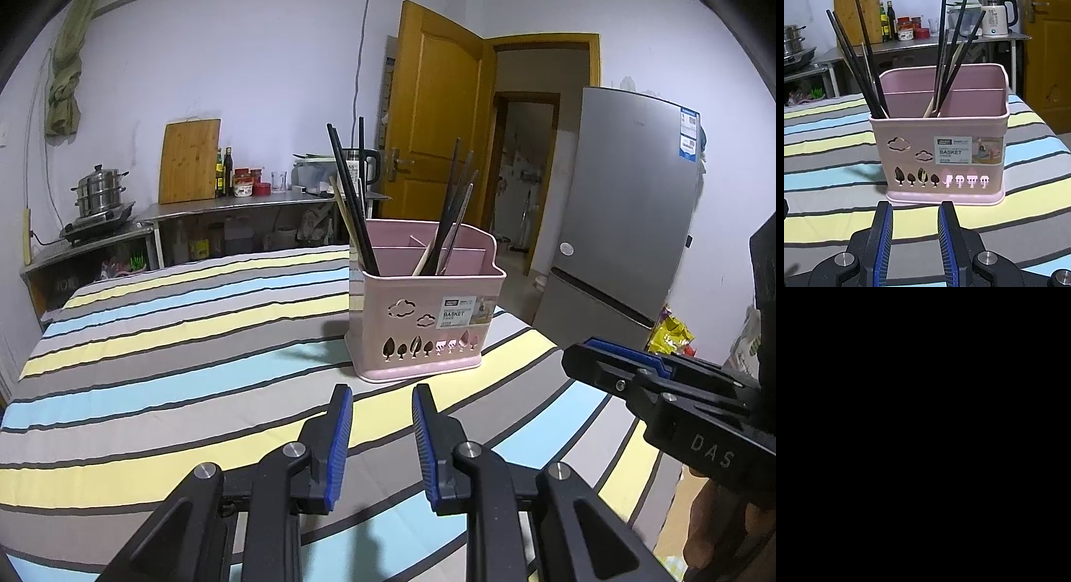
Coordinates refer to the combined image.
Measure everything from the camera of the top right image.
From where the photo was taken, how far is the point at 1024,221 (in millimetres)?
257

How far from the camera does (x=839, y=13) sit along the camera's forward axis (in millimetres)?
1475

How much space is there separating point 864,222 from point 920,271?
0.308 feet

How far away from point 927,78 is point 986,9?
112.2 centimetres

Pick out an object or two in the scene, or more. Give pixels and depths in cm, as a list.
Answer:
- cloth (789, 157): 42.9 cm

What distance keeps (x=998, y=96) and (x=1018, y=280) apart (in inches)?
9.17

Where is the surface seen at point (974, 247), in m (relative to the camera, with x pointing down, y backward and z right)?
(0.039, -0.090, 0.018)

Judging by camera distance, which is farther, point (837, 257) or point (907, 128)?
point (907, 128)

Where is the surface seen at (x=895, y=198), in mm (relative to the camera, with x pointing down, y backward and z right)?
(68, -312, -39)

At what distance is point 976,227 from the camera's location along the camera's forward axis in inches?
10.20

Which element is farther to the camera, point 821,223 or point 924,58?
point 924,58

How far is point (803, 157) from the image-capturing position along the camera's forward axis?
0.422 m

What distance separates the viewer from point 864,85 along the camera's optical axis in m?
0.266

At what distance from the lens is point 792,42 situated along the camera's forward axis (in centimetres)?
129.3

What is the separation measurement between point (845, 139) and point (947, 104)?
24.8 centimetres

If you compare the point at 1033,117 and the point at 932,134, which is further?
the point at 1033,117

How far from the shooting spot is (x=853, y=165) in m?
0.384

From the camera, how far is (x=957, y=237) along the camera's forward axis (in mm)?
94
